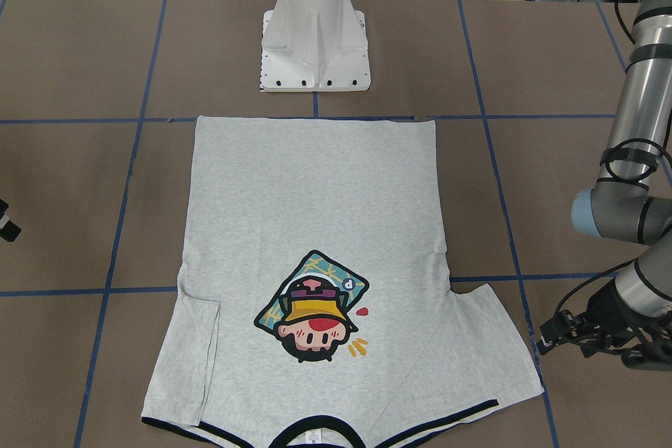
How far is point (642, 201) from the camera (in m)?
0.646
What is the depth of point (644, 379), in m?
0.781
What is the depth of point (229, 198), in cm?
89.8
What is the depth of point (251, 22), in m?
1.120
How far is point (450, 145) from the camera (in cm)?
98.2
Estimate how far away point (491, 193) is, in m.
0.935
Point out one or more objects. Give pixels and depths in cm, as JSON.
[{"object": "grey cartoon print t-shirt", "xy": [316, 303], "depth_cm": 81.1}]
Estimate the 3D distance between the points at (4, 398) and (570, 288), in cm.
104.3
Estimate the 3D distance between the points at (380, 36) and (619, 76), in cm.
62.3
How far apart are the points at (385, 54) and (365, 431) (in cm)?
86.6
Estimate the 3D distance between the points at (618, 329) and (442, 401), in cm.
30.2
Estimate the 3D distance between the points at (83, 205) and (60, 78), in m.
0.359
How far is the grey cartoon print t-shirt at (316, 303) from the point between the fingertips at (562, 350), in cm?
43.8
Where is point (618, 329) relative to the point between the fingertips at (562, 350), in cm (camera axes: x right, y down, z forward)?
2.1, -6.4, -11.8
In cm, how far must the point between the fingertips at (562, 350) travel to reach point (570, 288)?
16.3
